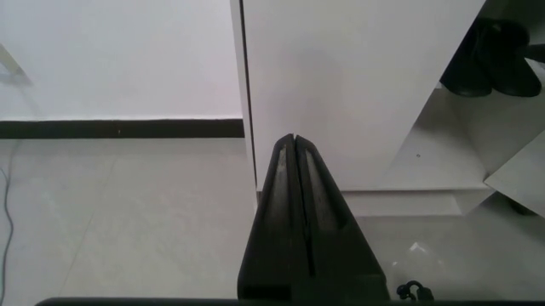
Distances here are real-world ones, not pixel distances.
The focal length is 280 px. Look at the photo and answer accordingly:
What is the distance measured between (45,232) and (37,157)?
0.173 metres

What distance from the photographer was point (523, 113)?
358 millimetres

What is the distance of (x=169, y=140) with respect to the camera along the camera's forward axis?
1.931 feet

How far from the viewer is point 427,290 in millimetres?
432

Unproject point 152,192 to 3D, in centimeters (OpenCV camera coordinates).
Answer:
(-22.4, 6.8, 52.6)

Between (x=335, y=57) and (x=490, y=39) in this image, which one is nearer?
(x=335, y=57)

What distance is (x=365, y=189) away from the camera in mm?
424

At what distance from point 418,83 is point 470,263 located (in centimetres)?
37.9

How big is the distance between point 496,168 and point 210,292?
472 mm

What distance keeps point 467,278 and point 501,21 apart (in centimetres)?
38.9

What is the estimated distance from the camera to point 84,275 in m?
0.447

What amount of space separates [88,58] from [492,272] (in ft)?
2.493

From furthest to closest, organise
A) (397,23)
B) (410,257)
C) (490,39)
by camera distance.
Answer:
(410,257) → (490,39) → (397,23)

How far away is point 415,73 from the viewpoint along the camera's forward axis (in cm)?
25.6

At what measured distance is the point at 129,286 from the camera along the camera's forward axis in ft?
1.436

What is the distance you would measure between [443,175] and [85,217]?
0.612 metres

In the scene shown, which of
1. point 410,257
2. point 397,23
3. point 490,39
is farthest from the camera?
point 410,257

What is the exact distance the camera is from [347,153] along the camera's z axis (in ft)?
1.144

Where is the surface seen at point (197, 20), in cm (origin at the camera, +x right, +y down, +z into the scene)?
(-10.7, -20.1, 40.9)

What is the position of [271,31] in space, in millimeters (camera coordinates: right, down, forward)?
(1, -99, 221)

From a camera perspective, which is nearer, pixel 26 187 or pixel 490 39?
pixel 490 39

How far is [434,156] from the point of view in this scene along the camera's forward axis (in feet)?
1.457
